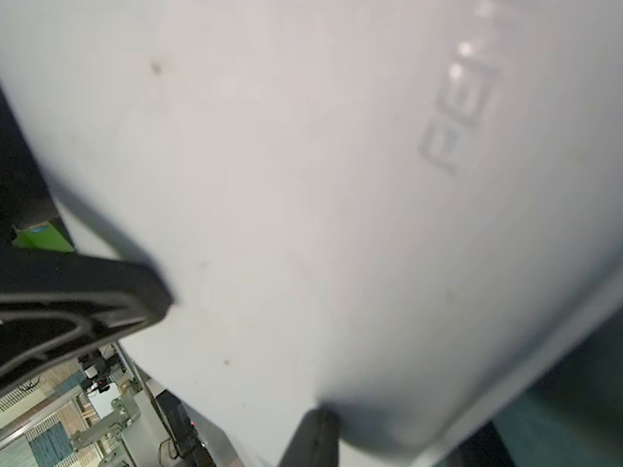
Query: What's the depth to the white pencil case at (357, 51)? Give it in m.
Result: 0.045
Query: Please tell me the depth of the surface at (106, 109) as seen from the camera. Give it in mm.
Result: 74
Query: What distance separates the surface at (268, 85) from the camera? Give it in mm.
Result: 52
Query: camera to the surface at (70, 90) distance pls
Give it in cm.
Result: 7.8
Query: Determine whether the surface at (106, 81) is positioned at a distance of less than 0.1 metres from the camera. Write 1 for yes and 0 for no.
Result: 1
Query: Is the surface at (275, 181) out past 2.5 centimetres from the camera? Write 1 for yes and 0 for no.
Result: 1
